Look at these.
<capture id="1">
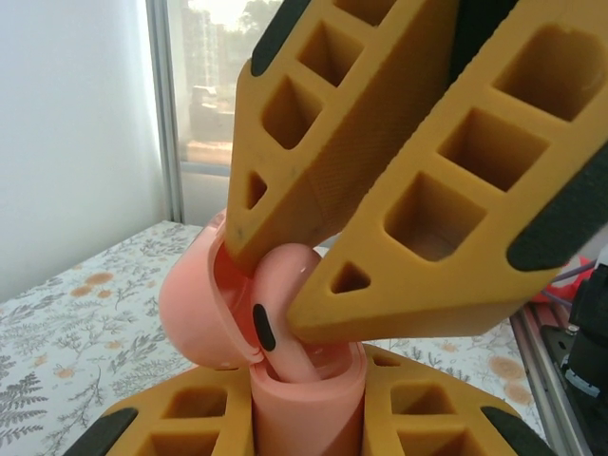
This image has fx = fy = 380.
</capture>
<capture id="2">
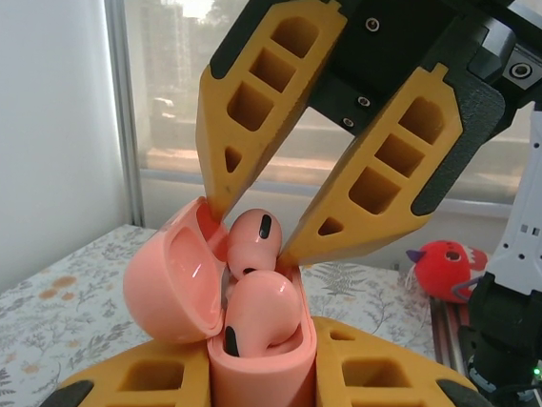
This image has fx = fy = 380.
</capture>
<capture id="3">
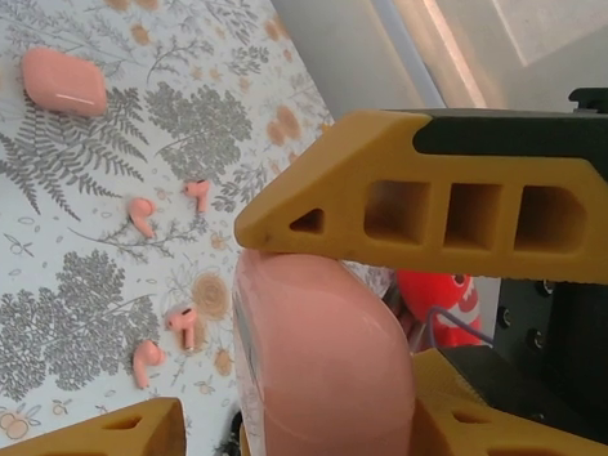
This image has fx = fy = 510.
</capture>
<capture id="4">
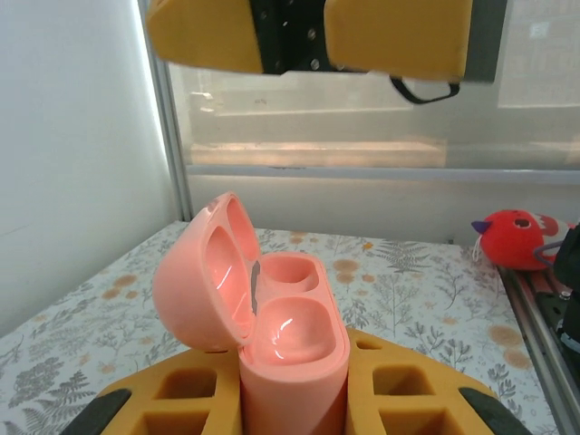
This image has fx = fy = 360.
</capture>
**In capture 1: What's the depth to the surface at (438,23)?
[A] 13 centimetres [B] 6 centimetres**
B

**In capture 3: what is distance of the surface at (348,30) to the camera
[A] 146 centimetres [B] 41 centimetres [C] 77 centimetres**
C

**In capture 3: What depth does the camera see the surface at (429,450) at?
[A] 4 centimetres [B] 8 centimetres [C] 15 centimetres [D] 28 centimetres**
B

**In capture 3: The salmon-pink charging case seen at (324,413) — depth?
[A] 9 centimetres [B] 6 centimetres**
B

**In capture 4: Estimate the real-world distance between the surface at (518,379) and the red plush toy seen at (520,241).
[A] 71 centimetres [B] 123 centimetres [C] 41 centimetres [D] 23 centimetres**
D

